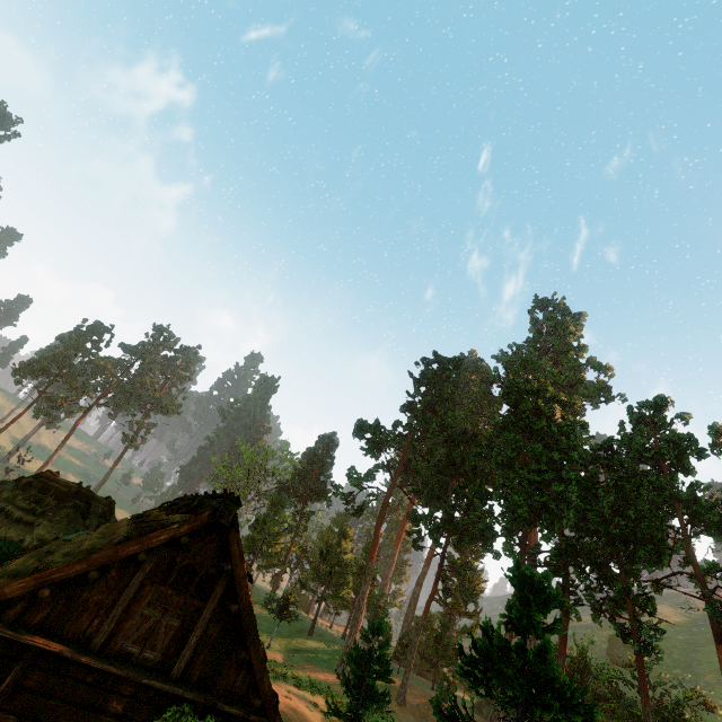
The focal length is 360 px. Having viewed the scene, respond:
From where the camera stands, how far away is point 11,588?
7.85 meters

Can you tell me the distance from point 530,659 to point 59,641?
11.4 m

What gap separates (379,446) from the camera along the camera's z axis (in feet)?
149

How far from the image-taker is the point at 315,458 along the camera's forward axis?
58.5 m

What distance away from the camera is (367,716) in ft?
84.9

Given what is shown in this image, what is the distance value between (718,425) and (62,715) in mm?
46881

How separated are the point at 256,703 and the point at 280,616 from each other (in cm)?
2933

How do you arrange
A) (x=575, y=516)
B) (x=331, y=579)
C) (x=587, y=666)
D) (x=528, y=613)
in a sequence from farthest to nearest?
1. (x=331, y=579)
2. (x=587, y=666)
3. (x=575, y=516)
4. (x=528, y=613)

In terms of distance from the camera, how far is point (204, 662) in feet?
31.5

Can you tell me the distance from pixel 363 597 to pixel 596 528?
69.5 ft

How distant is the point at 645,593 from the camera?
24.9m

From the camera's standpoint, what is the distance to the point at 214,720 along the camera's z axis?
9.00 metres

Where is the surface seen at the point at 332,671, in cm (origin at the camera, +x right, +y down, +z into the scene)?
(-251, 2708, 3145)

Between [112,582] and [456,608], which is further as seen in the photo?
[456,608]

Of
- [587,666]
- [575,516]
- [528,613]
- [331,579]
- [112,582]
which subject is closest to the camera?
[112,582]

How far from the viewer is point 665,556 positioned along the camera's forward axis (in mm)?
24547

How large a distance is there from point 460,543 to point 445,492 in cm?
531

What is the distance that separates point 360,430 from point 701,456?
31.9m

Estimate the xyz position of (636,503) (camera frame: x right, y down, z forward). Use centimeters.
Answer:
(2108, 1091, 2759)

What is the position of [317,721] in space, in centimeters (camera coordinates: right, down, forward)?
(-264, 2187, 2191)

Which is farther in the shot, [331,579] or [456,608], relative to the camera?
[456,608]

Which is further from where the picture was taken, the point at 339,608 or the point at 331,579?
the point at 339,608

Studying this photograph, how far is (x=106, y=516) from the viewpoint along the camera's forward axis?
72.7ft
